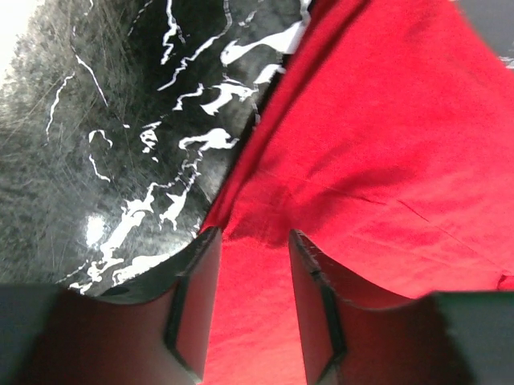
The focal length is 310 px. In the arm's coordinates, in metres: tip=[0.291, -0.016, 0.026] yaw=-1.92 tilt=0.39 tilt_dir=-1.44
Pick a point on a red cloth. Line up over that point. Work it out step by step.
Red cloth: pixel (379, 152)
Spot straight below the gripper: (245, 218)
Gap right in the image ≈ 0.070 m
Gap up in the image ≈ 0.028 m
Image right, in the arm's axes = (cos(yaw), sin(yaw)) = (cos(-1.92), sin(-1.92)) = (-0.342, -0.940)
Image up, in the arm's axes = (-sin(yaw), cos(yaw)) = (0.940, -0.342)
Move = gap right · image right + gap up · image up = 0.070 · (-0.342, -0.940) + 0.028 · (0.940, -0.342) = (0.002, -0.075) m
New position = tip + move = (0.291, -0.016) + (0.002, -0.075) = (0.293, -0.091) m
Length of the move = √(0.002² + (-0.075)²) = 0.075 m
Lined up before moving (within 0.02 m)? 0.075 ≥ 0.02, so no
